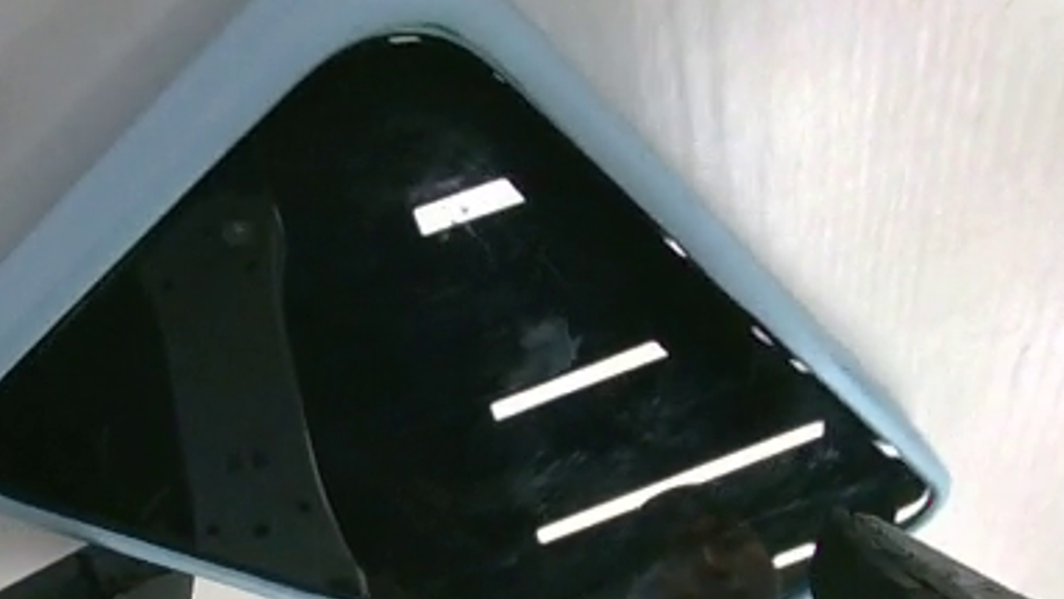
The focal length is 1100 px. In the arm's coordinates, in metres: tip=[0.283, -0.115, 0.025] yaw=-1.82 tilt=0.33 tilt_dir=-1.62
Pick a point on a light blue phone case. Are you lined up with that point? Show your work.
Light blue phone case: pixel (59, 254)
Going straight down, the gripper lands at: (489, 493)
Gap right in the image ≈ -0.043 m
Gap up in the image ≈ 0.053 m
Image right, in the arm's axes = (cos(yaw), sin(yaw)) = (cos(-1.82), sin(-1.82)) = (-0.247, -0.969)
Image up, in the arm's axes = (-sin(yaw), cos(yaw)) = (0.969, -0.247)
Move = gap right · image right + gap up · image up = -0.043 · (-0.247, -0.969) + 0.053 · (0.969, -0.247) = (0.062, 0.029) m
Target = tip + move = (0.283, -0.115) + (0.062, 0.029) = (0.345, -0.086) m
Length of the move = √(0.062² + 0.029²) = 0.068 m
Lined up (within 0.02 m)? 0.068 ≥ 0.02, so no
